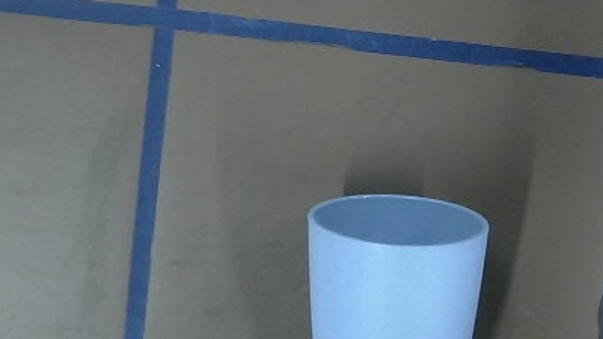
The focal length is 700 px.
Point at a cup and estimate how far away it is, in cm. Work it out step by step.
Pixel: (394, 259)
Opposite edges: (312, 330), (472, 330)
Size in the image = 472 − 312 = 160 px
Actual size ≈ 6.8 cm
Depth = focal length × actual size ÷ size in the image = 700 × 6.8 ÷ 160 = 29.8 cm
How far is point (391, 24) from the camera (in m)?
0.34
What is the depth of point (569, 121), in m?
0.34
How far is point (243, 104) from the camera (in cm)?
34.0
